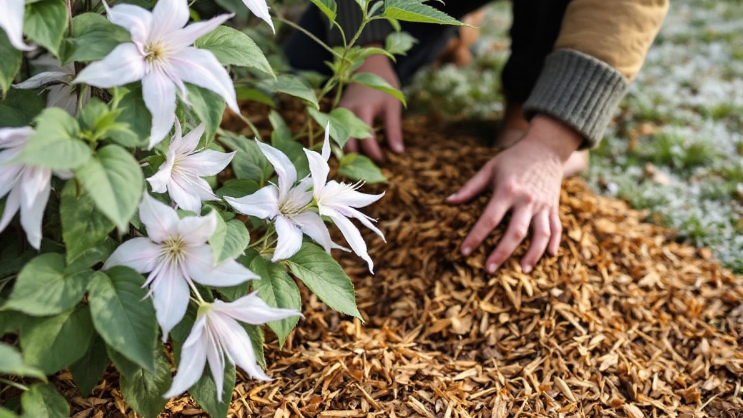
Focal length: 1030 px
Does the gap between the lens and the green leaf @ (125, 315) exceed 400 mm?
Yes
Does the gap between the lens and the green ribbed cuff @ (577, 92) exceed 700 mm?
Yes
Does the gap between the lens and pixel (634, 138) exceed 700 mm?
Yes
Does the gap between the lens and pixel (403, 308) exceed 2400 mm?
No
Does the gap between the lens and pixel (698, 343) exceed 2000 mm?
No
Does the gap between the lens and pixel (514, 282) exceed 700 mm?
Yes
